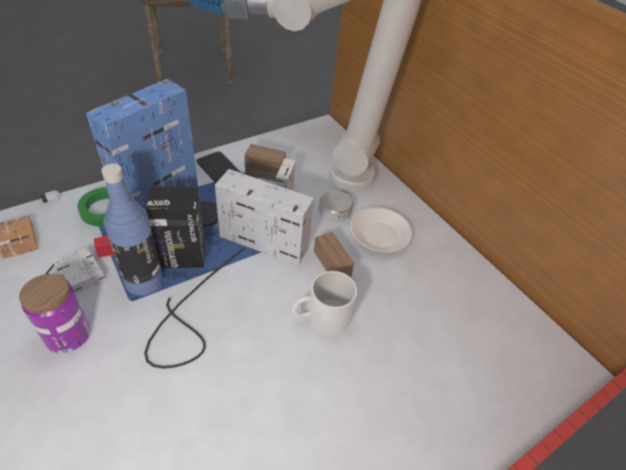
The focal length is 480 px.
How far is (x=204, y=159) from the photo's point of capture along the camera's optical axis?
51.10 inches

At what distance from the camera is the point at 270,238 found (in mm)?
1056

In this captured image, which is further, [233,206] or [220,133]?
[220,133]

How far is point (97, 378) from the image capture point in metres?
0.872

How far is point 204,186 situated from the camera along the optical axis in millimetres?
1237

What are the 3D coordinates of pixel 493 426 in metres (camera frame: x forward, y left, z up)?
(0.862, -0.328, -0.348)

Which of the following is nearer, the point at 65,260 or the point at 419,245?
the point at 65,260

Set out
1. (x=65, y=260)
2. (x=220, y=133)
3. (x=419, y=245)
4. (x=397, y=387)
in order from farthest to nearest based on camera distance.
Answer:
(x=220, y=133), (x=419, y=245), (x=65, y=260), (x=397, y=387)

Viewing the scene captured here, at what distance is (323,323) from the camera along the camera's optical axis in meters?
0.941

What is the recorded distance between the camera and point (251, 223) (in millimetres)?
1046

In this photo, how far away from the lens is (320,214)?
3.940ft

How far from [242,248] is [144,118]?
1.128ft

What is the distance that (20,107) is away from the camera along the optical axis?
2429mm

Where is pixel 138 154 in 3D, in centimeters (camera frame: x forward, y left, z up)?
(97.2, 35.0, 16.2)

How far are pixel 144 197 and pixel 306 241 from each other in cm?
36.2

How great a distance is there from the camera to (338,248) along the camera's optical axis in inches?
41.67

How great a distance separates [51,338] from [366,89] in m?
0.801

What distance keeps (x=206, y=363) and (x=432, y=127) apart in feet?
2.448

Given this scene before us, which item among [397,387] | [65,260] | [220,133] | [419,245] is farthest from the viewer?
[220,133]

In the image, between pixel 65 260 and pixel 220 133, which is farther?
pixel 220 133

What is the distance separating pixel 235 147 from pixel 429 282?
66.1 centimetres

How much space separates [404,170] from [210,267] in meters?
0.592

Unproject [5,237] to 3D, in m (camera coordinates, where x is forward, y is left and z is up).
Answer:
(1.038, 0.655, -0.005)
